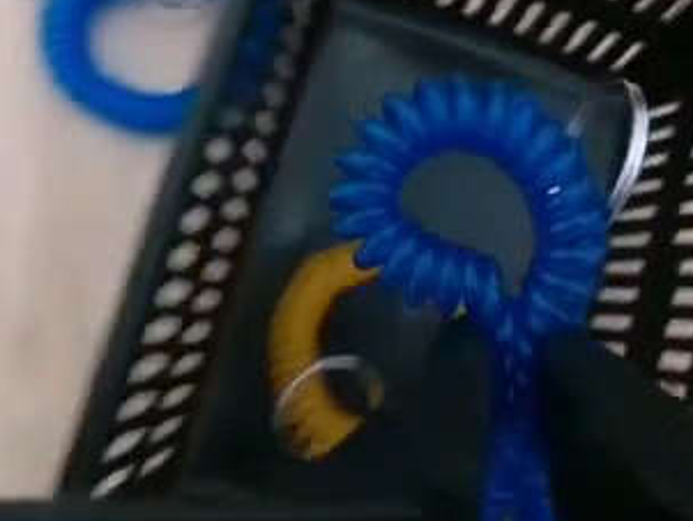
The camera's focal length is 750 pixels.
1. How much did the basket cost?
The photo can't tell that.
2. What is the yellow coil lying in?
The yellow coil is lying in a basket with slotted sides.
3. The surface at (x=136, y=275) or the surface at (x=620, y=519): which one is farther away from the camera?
the surface at (x=136, y=275)
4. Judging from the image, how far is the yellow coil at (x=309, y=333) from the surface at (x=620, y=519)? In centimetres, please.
roughly 11.2 cm
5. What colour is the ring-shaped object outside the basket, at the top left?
Blue
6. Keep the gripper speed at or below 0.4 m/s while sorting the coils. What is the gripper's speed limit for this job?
0.4 m/s
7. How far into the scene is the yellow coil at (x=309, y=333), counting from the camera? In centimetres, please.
roughly 17.4 cm
